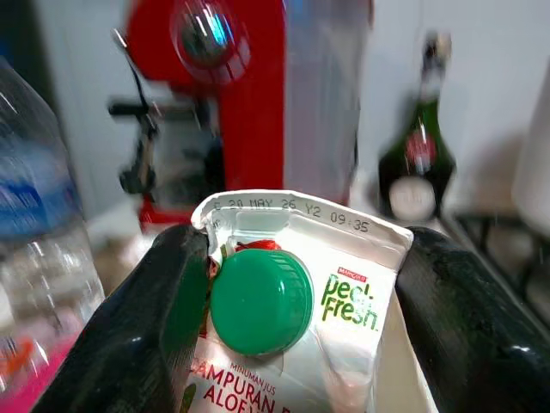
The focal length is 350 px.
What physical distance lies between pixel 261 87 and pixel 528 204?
30.9 centimetres

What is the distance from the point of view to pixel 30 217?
212 millimetres

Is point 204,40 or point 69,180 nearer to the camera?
point 69,180

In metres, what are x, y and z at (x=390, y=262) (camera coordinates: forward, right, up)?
(0.090, 0.030, -0.016)

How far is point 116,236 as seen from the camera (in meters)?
0.428

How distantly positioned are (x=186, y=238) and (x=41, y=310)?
21.0 centimetres

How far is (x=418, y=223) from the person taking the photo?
0.456 m

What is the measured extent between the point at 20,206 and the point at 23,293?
6.3cm

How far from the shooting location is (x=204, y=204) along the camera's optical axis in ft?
0.313

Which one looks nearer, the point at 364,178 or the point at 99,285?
the point at 99,285

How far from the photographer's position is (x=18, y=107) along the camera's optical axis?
0.202m

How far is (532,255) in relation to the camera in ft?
1.204

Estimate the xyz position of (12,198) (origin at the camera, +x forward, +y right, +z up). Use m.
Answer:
(0.203, -0.155, 0.002)

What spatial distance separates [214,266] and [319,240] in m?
0.030

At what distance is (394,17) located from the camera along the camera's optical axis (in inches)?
18.98

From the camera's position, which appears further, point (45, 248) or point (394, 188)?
point (394, 188)

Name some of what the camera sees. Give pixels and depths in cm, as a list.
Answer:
- green cap (259, 301): 8.2 cm
- white Peel Fresh juice carton (348, 301): 9.0 cm

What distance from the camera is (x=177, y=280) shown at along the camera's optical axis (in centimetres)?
6.7
